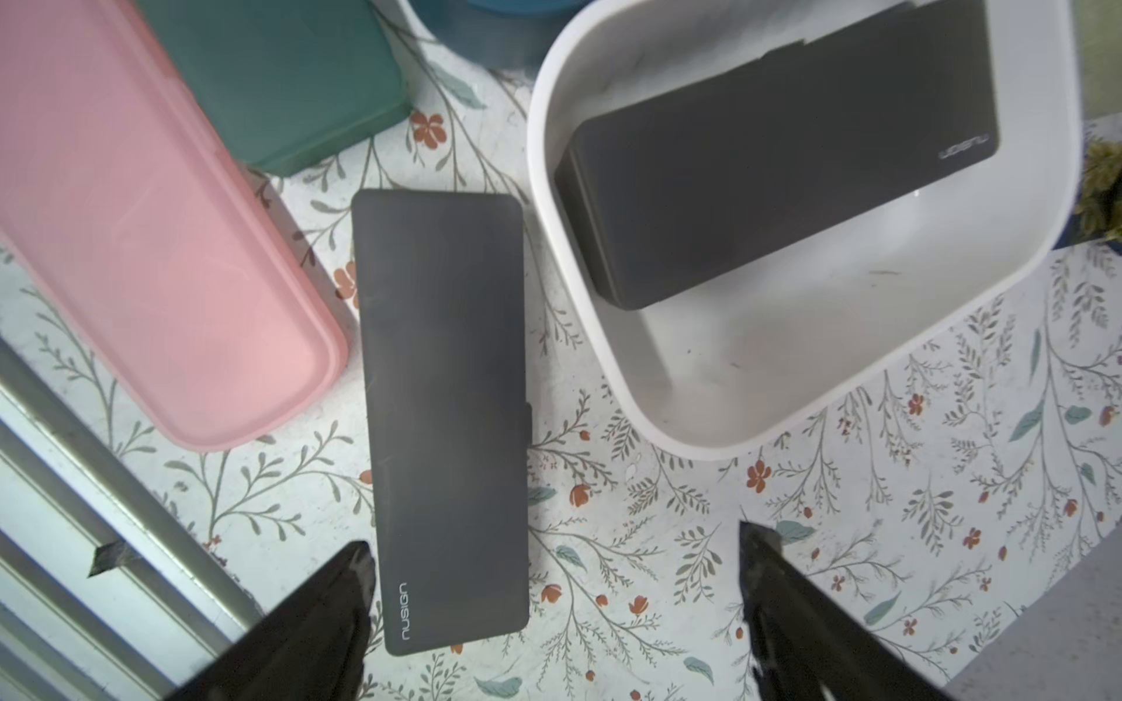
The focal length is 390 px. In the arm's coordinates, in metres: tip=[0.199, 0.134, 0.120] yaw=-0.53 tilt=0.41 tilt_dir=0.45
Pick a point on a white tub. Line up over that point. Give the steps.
White tub: pixel (726, 361)
Spot straight below the gripper: (513, 437)
Gap right in the image ≈ 0.124 m
Gap up in the image ≈ 0.025 m
Image right, in the arm's axes = (cos(yaw), sin(yaw)) = (cos(-0.53), sin(-0.53)) = (0.863, -0.506)
Image up, in the arm's axes = (-sin(yaw), cos(yaw)) = (0.506, 0.863)
Move = gap right × image right + gap up × image up = 0.124 × (0.863, -0.506) + 0.025 × (0.506, 0.863) = (0.120, -0.041) m
Goal = tip + move = (0.199, 0.134) + (0.120, -0.041) = (0.319, 0.093) m
Length of the move = √(0.120² + (-0.041)²) = 0.127 m
Lined up to begin with (within 0.02 m)? 0.127 ≥ 0.02, so no
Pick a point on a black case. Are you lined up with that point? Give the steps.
Black case: pixel (710, 173)
Spot straight below the gripper: (513, 437)
Gap right in the image ≈ 0.081 m
Gap up in the image ≈ 0.108 m
Image right, in the arm's axes = (cos(yaw), sin(yaw)) = (cos(-0.53), sin(-0.53)) = (0.863, -0.506)
Image up, in the arm's axes = (-sin(yaw), cos(yaw)) = (0.506, 0.863)
Move = gap right × image right + gap up × image up = 0.081 × (0.863, -0.506) + 0.108 × (0.506, 0.863) = (0.125, 0.052) m
Goal = tip + move = (0.199, 0.134) + (0.125, 0.052) = (0.324, 0.186) m
Length of the move = √(0.125² + 0.052²) = 0.135 m
Lined up (within 0.02 m)? 0.135 ≥ 0.02, so no
